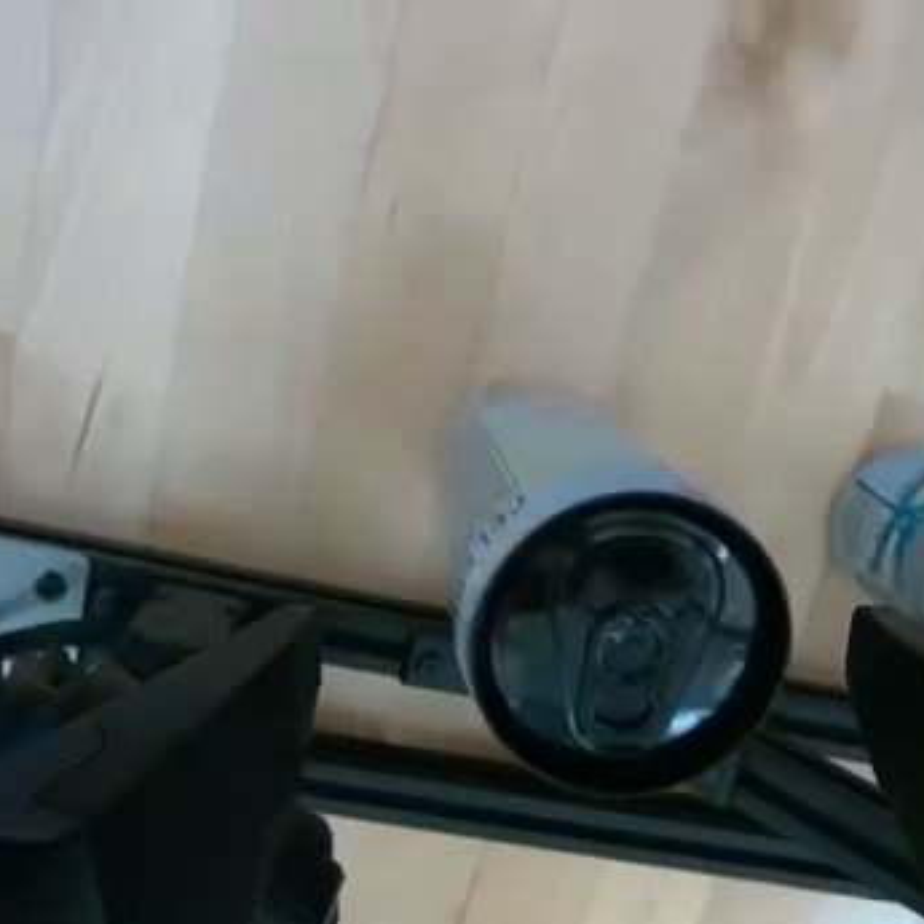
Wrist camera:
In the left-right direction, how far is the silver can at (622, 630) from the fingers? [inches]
Best guess: 0.5 inches right.
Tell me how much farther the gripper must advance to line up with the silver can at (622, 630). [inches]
Around 1.4 inches to go.
